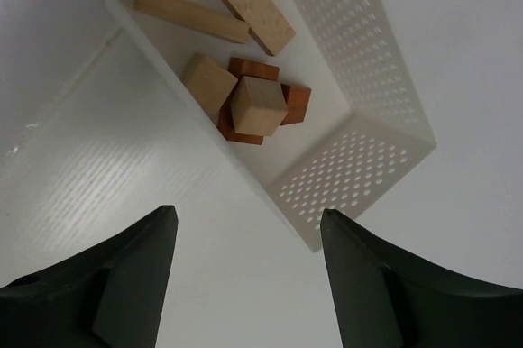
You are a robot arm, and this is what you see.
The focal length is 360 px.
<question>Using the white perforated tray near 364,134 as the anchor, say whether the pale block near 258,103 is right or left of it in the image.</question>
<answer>left</answer>
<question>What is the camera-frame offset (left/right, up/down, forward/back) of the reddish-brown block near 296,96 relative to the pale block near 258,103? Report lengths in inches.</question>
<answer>right by 1 inch, up by 1 inch, forward by 2 inches</answer>
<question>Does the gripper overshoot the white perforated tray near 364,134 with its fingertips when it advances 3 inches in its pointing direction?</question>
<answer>nope</answer>
